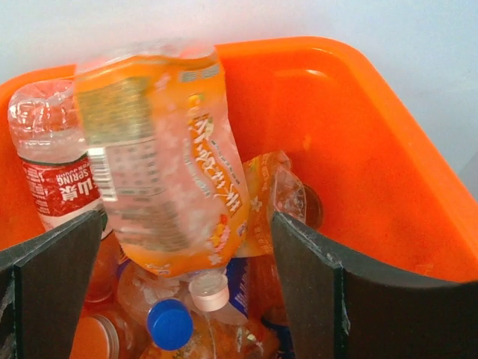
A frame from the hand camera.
Compute the depth of the plastic bottle at pixel column 165, row 228 in camera coordinates. Answer: ~7.7 inches.
sideways offset the bin at pixel column 314, row 106 vs gripper Answer: 4.2 inches right.
By how much, and which way, is the plastic bottle at pixel column 165, row 228 off to the side of the gripper? Answer: 0.6 inches left.
Quick one: is the cap at pixel column 169, row 321 leftward of the tool tip? Write 1 for yes and 0 for no. Answer: 1
What depth would a depth sensor at the camera report for the bin at pixel column 314, row 106? Answer: ~11.0 inches.
